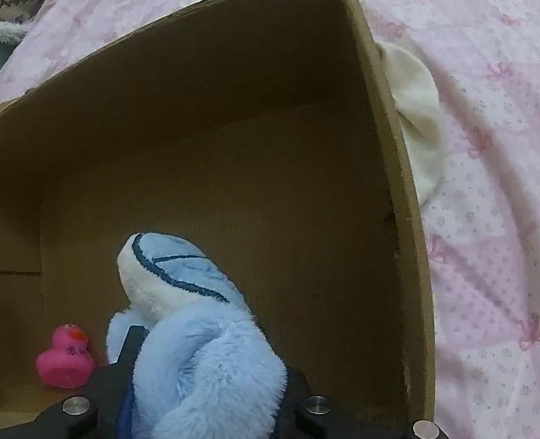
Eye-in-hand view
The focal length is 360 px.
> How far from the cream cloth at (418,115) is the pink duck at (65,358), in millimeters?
Around 293 millimeters
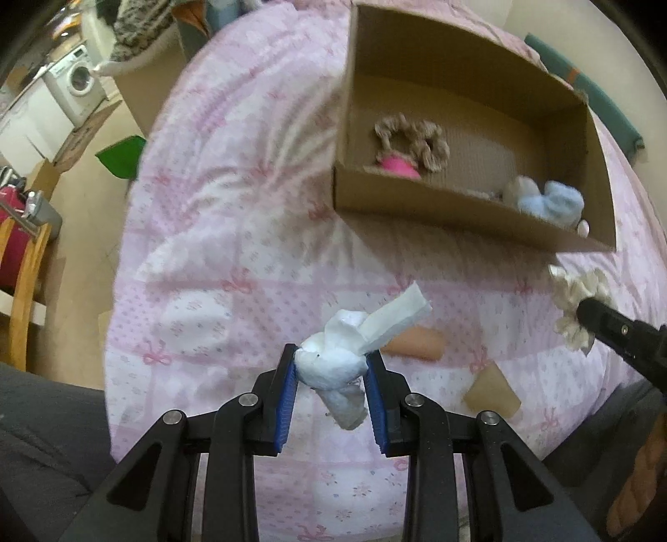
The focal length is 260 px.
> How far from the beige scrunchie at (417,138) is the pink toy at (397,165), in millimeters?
Around 48 millimeters
